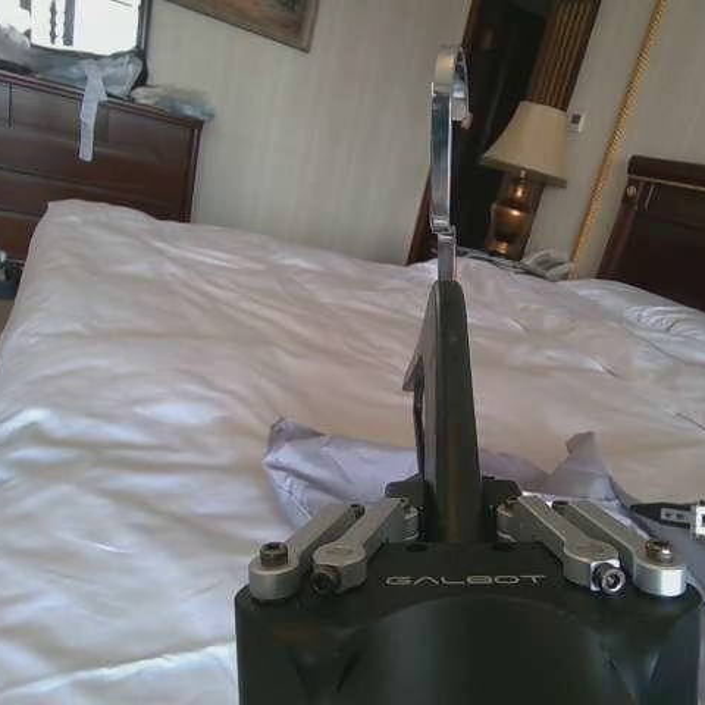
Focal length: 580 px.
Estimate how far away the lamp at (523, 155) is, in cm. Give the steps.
Physical span ~ 68.7 cm
Opposite edges: (523, 102), (523, 246)
Apparent span = 246 - 102 = 144 px
Distance = focal length * physical span / apparent span = 580 * 68.7 / 144 = 276.7 cm
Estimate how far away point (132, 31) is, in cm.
290.7
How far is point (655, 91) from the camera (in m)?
2.49
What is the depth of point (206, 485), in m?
0.50
